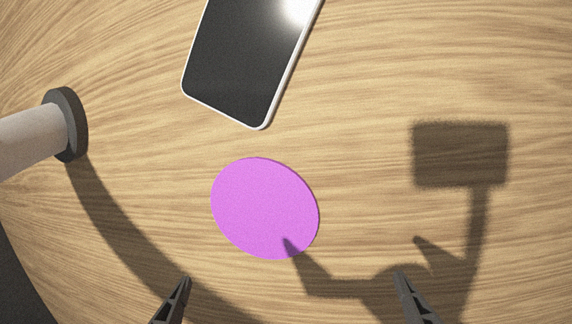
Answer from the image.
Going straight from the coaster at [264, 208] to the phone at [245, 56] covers 11.6 cm.
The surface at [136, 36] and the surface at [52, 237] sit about 42.6 cm from each other.
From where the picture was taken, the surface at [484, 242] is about 18.6 cm away.
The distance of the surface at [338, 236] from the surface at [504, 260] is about 14.9 cm.
